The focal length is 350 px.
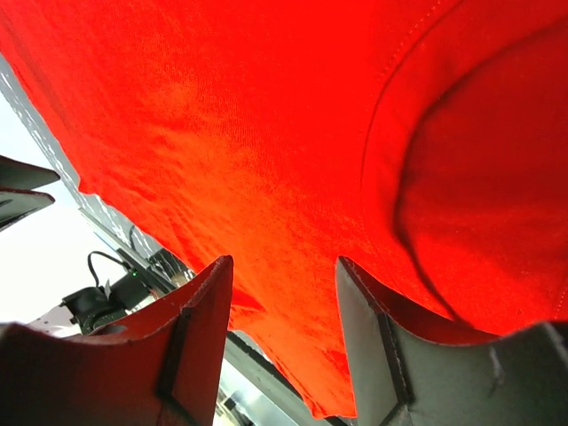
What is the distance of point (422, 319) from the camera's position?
3.12 inches

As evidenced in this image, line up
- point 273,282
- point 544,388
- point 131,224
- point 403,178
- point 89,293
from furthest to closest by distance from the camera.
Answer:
1. point 89,293
2. point 131,224
3. point 273,282
4. point 403,178
5. point 544,388

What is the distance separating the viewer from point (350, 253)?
188 millimetres

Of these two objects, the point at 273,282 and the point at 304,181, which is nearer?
the point at 304,181

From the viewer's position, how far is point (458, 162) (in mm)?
116

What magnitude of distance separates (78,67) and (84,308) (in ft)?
1.50

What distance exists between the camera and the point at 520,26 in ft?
0.28

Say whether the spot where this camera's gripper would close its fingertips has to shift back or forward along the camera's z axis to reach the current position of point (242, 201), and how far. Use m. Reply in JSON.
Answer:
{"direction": "forward", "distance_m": 0.089}

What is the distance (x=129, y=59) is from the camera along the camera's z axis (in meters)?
0.23

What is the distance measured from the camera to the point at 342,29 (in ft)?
0.38

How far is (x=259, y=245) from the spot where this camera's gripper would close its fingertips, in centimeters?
11.1

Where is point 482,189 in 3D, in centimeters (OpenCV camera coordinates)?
(6.5, -0.9, 11.6)

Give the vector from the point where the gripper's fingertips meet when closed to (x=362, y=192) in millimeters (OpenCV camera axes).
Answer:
(35, -30, 6)

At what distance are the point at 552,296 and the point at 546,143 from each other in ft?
0.19

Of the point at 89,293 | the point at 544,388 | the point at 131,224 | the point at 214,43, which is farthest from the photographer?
the point at 89,293

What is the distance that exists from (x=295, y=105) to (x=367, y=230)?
0.220 ft

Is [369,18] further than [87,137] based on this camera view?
No

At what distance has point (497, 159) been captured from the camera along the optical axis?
107 millimetres

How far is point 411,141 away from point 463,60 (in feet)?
0.10

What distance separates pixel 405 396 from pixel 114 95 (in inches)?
11.84

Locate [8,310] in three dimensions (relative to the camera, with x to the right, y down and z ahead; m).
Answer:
(-0.661, 0.221, 0.814)

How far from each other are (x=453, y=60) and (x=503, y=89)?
0.053ft

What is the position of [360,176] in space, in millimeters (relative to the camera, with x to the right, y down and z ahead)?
(32, -18, 150)

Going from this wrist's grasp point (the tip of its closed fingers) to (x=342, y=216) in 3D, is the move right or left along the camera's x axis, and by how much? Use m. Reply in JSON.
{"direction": "right", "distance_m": 0.029}

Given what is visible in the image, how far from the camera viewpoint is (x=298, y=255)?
22.8cm

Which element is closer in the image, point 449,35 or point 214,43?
point 449,35

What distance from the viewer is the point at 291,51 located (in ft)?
0.45
